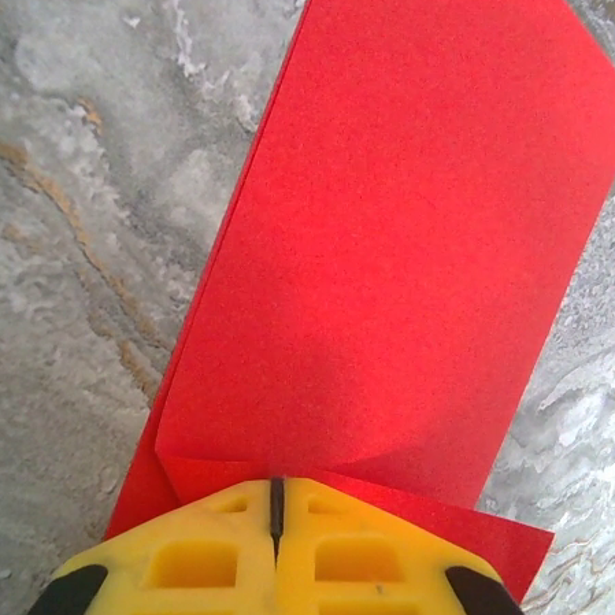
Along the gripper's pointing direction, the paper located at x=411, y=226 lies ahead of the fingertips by 2.2 centimetres.
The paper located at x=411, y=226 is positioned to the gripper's right.
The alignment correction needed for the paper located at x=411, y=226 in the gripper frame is 2.3 centimetres to the right and 4.4 centimetres up.
